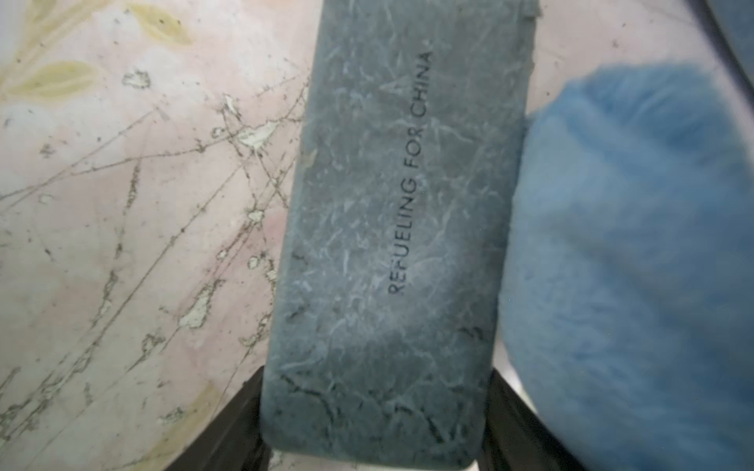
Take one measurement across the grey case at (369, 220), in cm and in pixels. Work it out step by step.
Actual span ≈ 6.3 cm
Edges: (290, 209), (506, 239)
Span in pixels = √((506 - 290)² + (239 - 209)²) = 218 px
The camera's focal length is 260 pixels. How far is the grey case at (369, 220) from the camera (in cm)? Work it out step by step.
Distance = focal length × actual span / span in pixels = 260 × 6.3 / 218 = 7.5 cm
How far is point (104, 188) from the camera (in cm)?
10.0
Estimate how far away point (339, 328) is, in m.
0.072
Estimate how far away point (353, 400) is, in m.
0.072
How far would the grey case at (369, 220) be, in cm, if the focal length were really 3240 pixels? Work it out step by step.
Distance = focal length × actual span / span in pixels = 3240 × 6.3 / 218 = 93.6 cm
